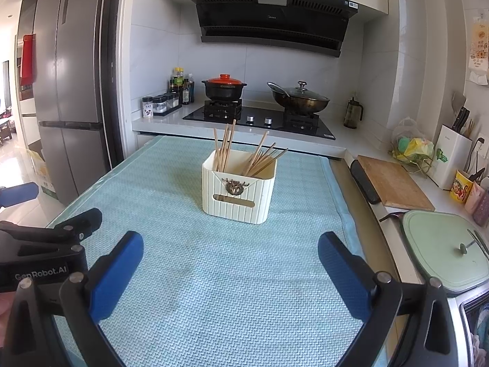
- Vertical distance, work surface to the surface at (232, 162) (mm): 92
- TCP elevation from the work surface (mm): 253
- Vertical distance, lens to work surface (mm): 346
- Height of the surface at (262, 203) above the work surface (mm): 63
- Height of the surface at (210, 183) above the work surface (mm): 89
